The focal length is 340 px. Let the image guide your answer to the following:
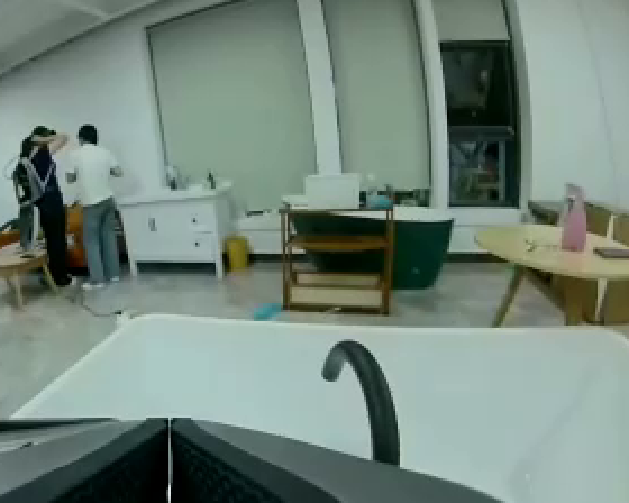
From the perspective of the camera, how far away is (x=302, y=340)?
37.81 inches

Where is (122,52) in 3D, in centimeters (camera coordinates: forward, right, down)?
(276.9, -178.5, -208.5)

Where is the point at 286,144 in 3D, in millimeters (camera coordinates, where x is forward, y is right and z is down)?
(3117, -224, -980)

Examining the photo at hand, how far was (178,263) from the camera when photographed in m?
3.164

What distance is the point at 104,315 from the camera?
2084 mm

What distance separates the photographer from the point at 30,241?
2197mm

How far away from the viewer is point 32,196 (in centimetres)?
212.9

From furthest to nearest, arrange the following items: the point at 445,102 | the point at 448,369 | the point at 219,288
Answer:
the point at 445,102, the point at 219,288, the point at 448,369

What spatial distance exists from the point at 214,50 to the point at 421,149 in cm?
208.0

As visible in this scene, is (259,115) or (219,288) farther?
(259,115)

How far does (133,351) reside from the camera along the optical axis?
892 millimetres

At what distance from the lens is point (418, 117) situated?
304.4 centimetres

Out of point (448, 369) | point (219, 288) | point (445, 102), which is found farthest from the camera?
point (445, 102)

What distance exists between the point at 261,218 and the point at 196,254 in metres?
0.718

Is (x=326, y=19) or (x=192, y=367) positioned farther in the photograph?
(x=326, y=19)

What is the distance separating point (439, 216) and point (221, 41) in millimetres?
2416

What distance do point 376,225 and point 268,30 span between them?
2016 mm

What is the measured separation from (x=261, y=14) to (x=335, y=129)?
1.261 m

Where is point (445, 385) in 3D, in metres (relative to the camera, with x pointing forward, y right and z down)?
(0.932, 0.368, 0.349)

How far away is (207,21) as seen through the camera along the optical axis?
9.117 ft

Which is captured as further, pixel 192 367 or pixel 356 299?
pixel 356 299

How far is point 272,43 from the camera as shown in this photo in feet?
9.372

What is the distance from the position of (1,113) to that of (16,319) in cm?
303.7
